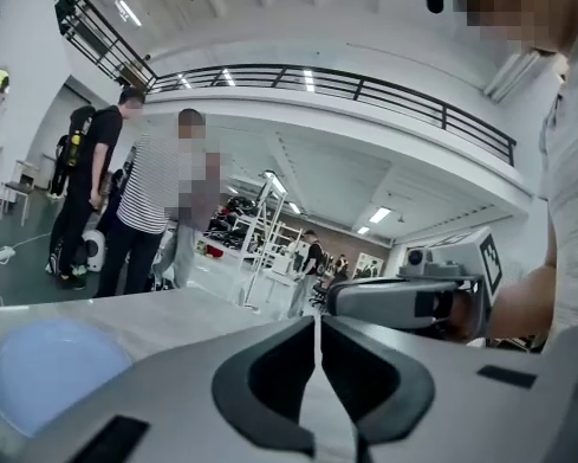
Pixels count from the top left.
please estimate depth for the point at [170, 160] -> That's 102.0 cm.
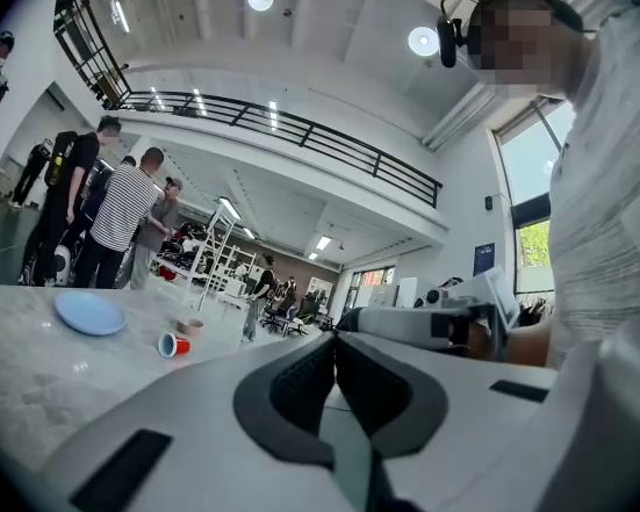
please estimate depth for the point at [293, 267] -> That's 564.5 cm.
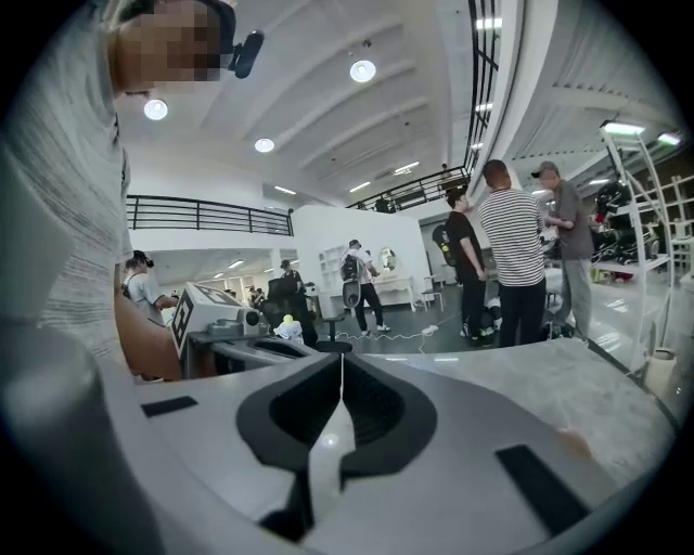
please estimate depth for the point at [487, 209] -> That's 86.8 cm.
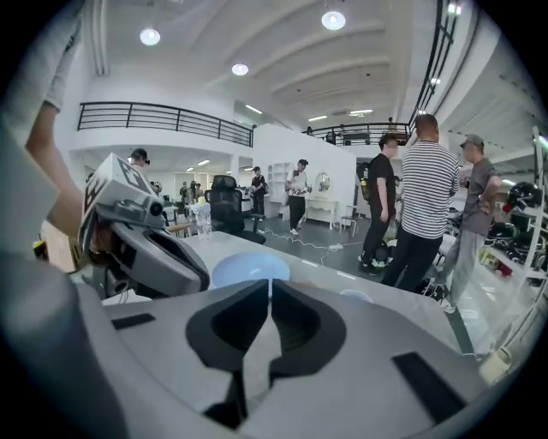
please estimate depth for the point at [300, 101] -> That's 530.7 cm.
